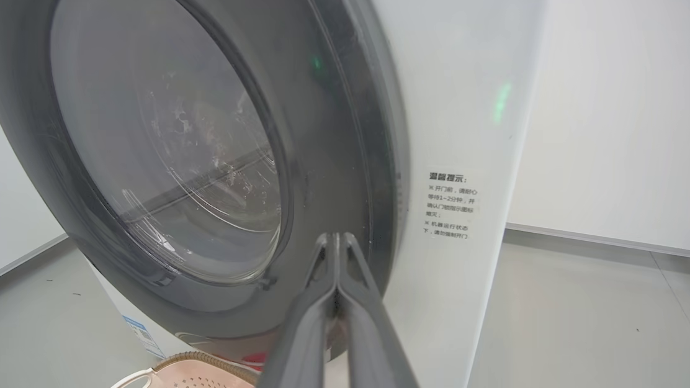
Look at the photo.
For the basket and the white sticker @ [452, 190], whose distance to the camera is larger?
basket

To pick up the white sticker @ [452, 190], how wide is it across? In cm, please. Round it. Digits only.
3

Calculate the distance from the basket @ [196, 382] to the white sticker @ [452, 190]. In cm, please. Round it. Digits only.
49

